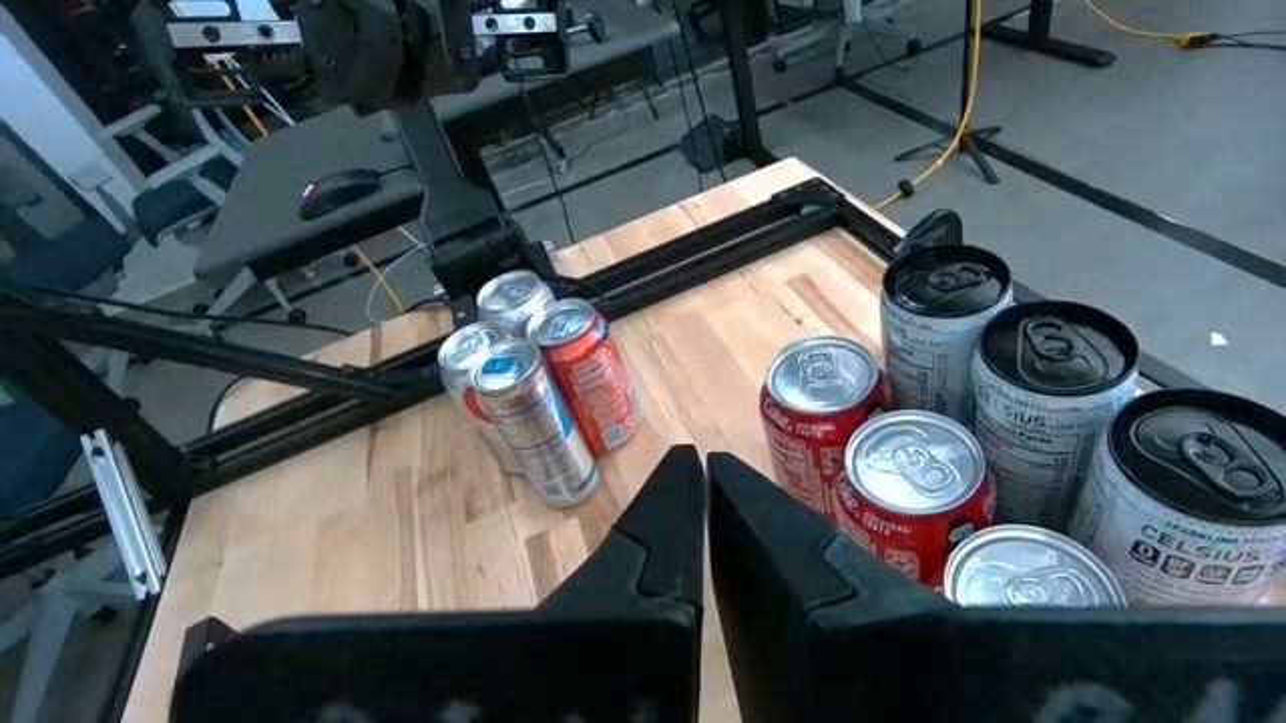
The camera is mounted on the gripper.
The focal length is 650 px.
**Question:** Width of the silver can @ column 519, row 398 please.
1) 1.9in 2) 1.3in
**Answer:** 1) 1.9in

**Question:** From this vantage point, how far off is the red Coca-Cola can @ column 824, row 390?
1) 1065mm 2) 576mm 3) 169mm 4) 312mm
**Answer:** 4) 312mm

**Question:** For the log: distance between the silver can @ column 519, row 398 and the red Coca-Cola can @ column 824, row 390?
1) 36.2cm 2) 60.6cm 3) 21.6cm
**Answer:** 3) 21.6cm

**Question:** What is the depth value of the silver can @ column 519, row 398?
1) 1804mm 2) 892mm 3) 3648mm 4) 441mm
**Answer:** 4) 441mm

